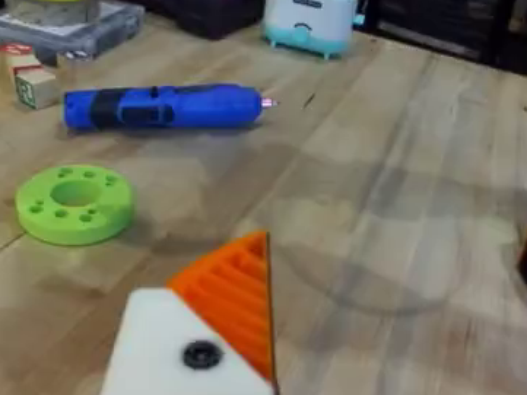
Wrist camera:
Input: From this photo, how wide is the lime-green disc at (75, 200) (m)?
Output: Maybe 0.086 meters.
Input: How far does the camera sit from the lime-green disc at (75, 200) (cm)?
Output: That's 43.7 centimeters.
